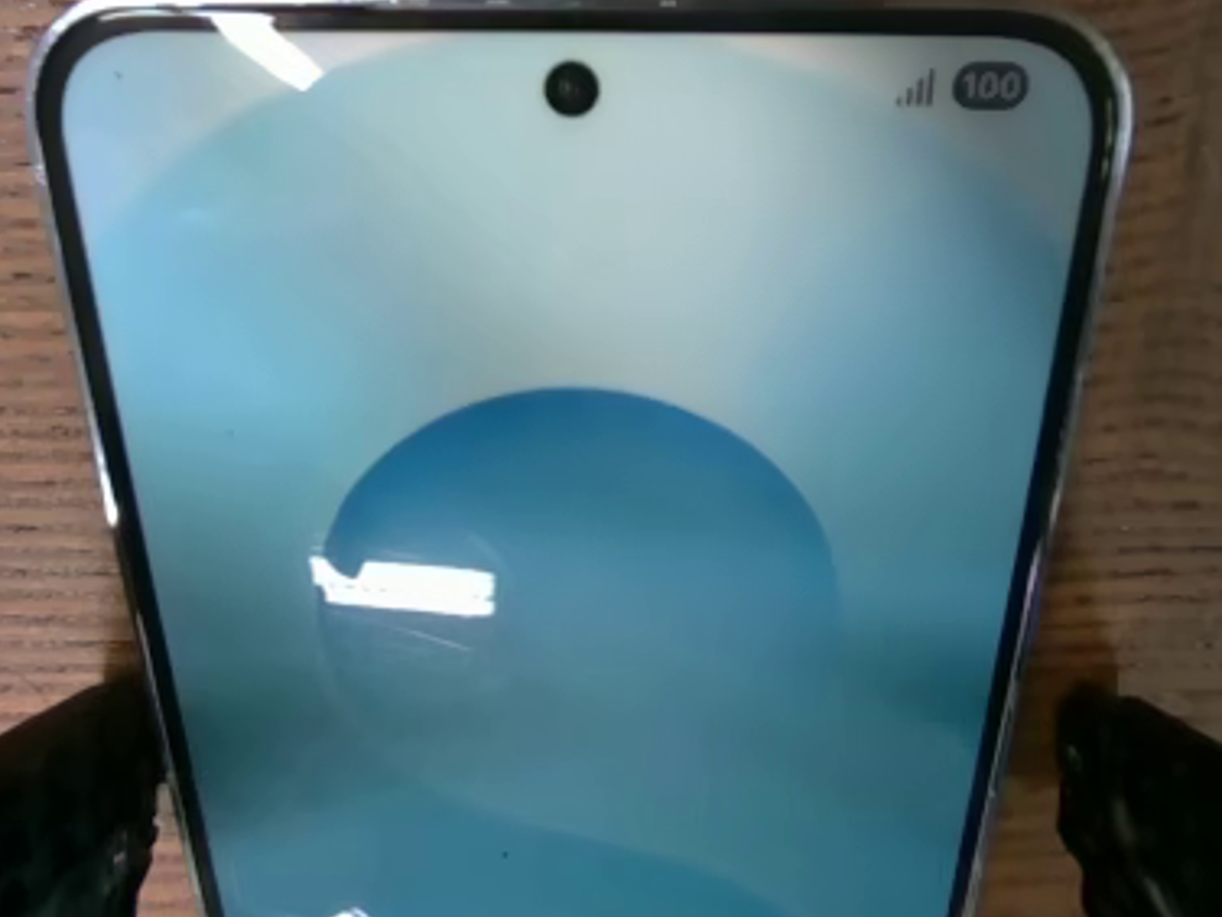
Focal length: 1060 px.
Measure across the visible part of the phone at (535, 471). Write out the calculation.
Real size ~ 7.8 cm
Edge pixels: (102, 471), (1061, 471)
Size in the image = 1061 - 102 = 959 px
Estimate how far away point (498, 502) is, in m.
0.09
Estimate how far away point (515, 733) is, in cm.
9.4
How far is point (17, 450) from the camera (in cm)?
8.7
